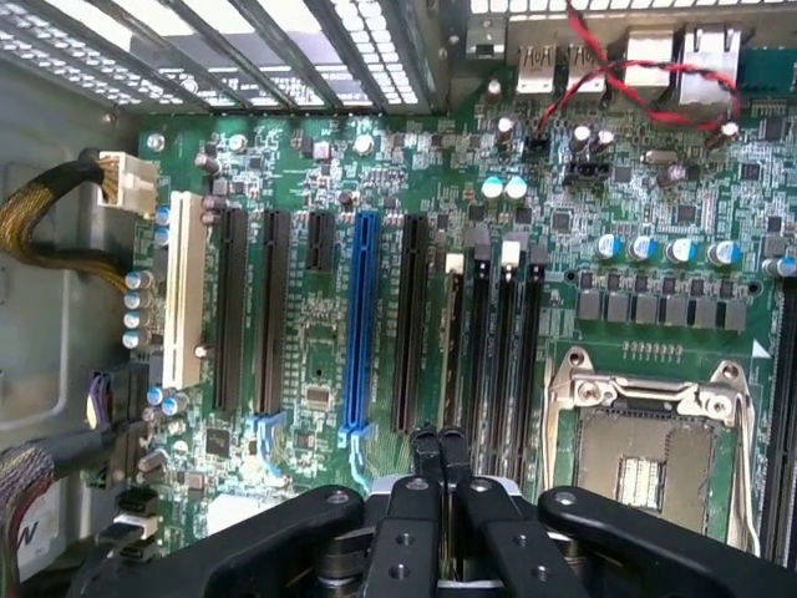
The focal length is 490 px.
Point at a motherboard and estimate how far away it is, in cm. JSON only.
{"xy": [563, 292], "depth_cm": 19.5}
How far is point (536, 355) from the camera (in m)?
0.20
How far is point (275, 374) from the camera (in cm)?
21.4
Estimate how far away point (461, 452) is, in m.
0.14
